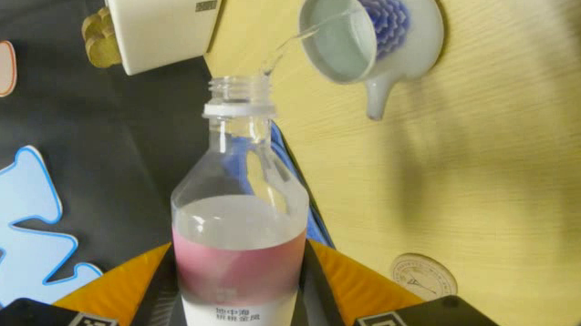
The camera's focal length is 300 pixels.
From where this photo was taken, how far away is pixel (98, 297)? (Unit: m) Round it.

0.08

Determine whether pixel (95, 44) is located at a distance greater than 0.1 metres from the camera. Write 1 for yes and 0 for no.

1

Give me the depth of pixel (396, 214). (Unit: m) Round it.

0.28

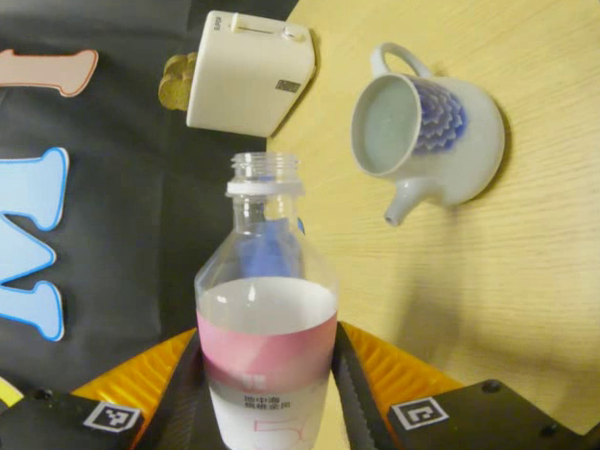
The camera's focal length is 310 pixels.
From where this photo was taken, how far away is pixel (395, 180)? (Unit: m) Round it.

0.15

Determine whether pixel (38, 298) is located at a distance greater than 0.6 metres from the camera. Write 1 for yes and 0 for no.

0

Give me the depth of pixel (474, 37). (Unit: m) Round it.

0.14

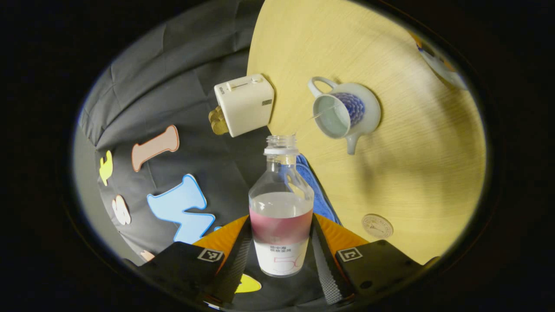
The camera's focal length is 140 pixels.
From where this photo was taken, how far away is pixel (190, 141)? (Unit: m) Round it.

0.54

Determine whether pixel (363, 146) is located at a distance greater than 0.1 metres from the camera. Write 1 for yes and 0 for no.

1

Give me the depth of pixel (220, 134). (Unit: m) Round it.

0.48

